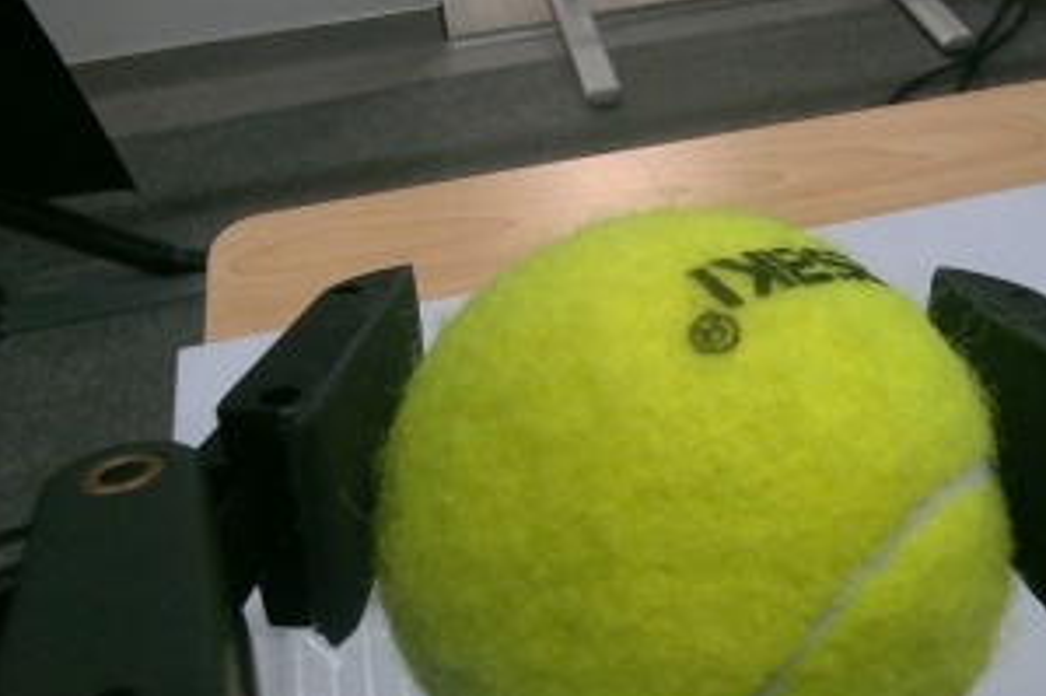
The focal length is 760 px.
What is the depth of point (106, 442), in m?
1.05
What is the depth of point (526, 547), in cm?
7.0
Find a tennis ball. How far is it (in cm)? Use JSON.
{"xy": [690, 526], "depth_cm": 6.6}
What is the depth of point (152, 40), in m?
1.52
